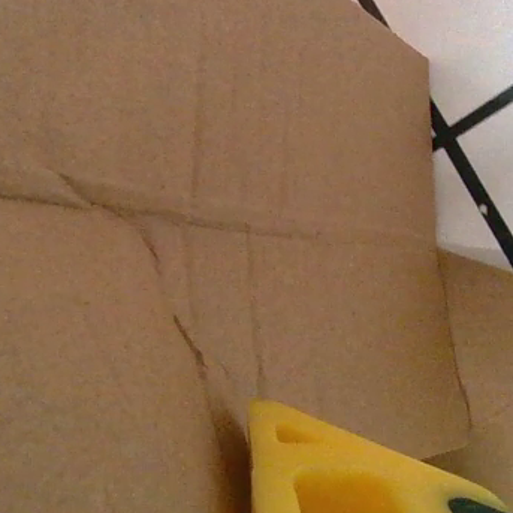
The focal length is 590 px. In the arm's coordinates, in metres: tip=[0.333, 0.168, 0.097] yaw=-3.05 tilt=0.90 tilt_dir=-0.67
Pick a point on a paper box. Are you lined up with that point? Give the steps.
Paper box: at (96, 165)
Spot straight below the gripper: (351, 405)
Offset right in the picture ≈ 0.000 m
Offset up in the picture ≈ 0.041 m
Picture right, in the arm's axes = (cos(yaw), sin(yaw)) = (cos(-3.05), sin(-3.05)) = (-0.996, -0.091)
Picture up, in the arm's axes = (-sin(yaw), cos(yaw)) = (0.091, -0.996)
Move = offset right × picture right + offset up × picture up = 0.000 × (-0.996, -0.091) + 0.041 × (0.091, -0.996) = (0.004, -0.041) m
Target = tip + move = (0.333, 0.168) + (0.004, -0.041) = (0.337, 0.127) m
Distance to move = √(0.004² + (-0.041)²) = 0.041 m
Lined up (within 0.02 m)? 0.041 ≥ 0.02, so no
